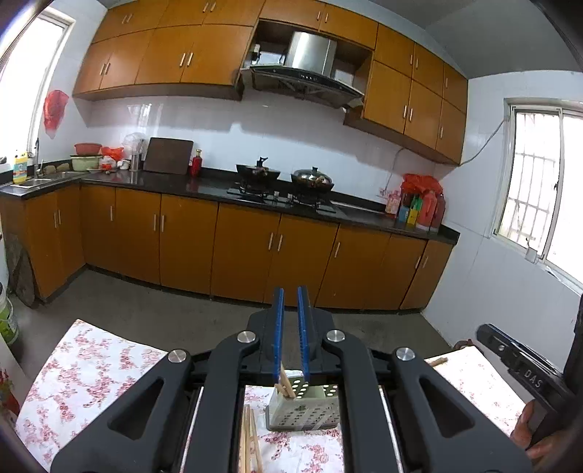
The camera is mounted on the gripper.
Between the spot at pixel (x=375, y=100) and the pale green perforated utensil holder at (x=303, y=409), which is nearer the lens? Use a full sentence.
Of the pale green perforated utensil holder at (x=303, y=409) and the spot at pixel (x=375, y=100), the shallower in depth is the pale green perforated utensil holder at (x=303, y=409).
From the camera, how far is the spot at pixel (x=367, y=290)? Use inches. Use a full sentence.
The distance between the lens and the spot at pixel (x=367, y=290) is 64.2in.
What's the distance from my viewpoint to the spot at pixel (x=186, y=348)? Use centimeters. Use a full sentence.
The spot at pixel (x=186, y=348) has a depth from the camera of 104.3cm.
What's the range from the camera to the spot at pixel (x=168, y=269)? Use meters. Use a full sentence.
The z-distance from the camera to the spot at pixel (x=168, y=269) is 1.366m.
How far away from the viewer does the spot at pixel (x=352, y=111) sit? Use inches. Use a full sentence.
Measured from the camera, the spot at pixel (x=352, y=111) is 61.1in away.
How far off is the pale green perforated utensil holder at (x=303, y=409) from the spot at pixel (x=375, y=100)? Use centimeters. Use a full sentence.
The direct distance between the spot at pixel (x=375, y=100) and the pale green perforated utensil holder at (x=303, y=409) works out to 176.7cm.
